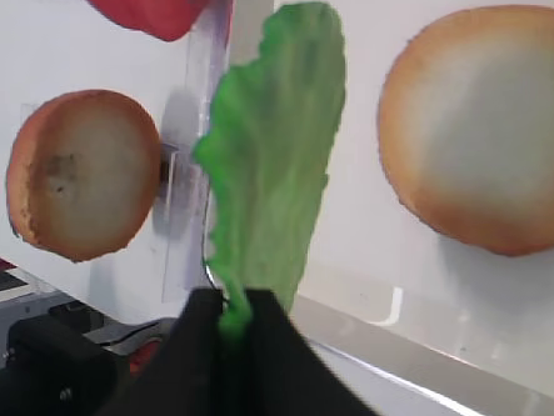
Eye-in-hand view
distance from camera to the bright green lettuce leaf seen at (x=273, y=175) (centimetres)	13.1
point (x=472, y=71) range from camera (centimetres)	24.5
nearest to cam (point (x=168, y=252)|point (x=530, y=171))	point (x=530, y=171)
